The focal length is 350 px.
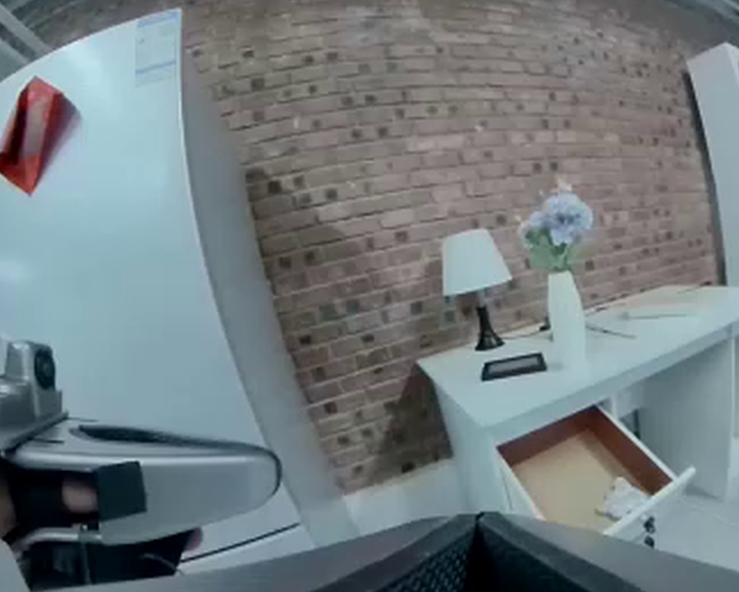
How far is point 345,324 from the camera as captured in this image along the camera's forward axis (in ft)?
3.75

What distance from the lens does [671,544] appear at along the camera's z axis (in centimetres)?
64.7

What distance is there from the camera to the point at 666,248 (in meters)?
1.27

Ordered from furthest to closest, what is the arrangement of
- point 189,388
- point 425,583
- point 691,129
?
point 691,129 → point 189,388 → point 425,583

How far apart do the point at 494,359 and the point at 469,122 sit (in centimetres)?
85.7

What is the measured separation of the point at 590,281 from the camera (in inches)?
48.05

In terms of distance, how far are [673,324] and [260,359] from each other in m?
1.04

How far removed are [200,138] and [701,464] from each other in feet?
5.66

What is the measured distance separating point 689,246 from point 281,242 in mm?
1877

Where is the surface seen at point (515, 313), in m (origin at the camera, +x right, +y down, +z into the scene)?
(0.525, 0.057, 1.192)

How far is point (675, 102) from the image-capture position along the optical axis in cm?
128.0

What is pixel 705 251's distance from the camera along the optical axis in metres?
1.29

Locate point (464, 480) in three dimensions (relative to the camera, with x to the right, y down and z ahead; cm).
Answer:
(27.4, 58.7, 97.8)

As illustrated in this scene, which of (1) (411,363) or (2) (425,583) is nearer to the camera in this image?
(2) (425,583)

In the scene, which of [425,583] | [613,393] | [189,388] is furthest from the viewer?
[613,393]

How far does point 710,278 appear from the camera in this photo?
129.4 centimetres

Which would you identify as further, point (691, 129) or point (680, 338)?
point (691, 129)

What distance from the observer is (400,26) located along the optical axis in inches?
45.62

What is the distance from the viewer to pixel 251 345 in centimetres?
66.4

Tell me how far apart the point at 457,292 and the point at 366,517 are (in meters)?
0.83

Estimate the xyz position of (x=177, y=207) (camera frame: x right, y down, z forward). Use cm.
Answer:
(-27.8, -12.7, 50.8)

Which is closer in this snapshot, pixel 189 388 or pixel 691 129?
pixel 189 388

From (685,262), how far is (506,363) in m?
1.36
